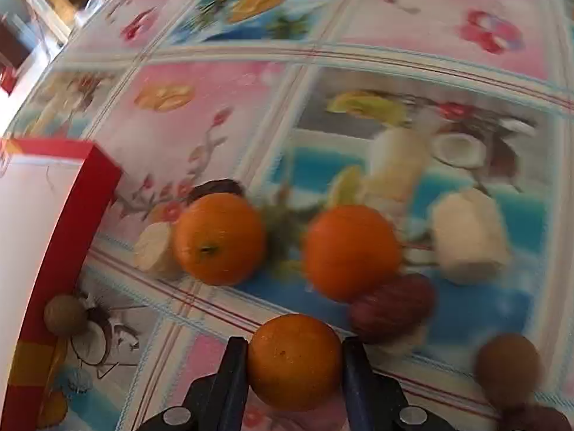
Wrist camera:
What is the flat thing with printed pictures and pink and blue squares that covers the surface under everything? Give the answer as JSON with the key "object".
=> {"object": "tablecloth"}
I'd like the real length of the dark date at (391, 307), please. [inches] Tell me briefly.
=> I'd guess 1.1 inches.
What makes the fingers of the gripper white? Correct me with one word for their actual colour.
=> Black
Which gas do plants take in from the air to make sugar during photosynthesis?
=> Carbon dioxide
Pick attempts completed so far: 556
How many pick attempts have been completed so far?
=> 556 pick attempts
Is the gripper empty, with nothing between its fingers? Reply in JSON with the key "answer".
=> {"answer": "no"}
